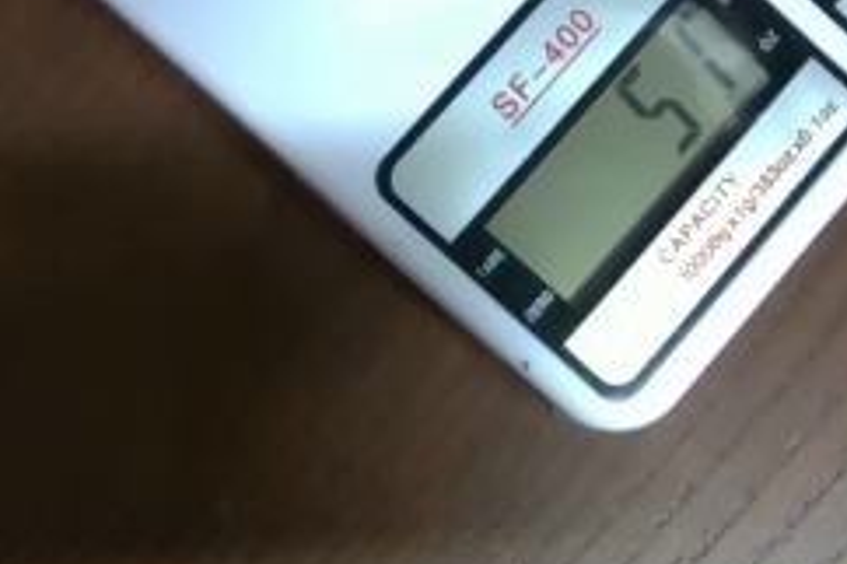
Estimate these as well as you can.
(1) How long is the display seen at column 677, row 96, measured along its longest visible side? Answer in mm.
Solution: 51 millimeters
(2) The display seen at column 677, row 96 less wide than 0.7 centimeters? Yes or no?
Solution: no
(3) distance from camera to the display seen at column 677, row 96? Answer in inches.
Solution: 7.2 inches
